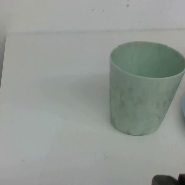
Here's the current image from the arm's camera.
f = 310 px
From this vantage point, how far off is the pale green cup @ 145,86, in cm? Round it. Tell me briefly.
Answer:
Roughly 31cm.
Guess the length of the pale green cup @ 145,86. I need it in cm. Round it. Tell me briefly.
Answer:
Looks like 11cm.
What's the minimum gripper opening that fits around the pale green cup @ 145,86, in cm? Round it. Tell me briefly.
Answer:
7cm wide.
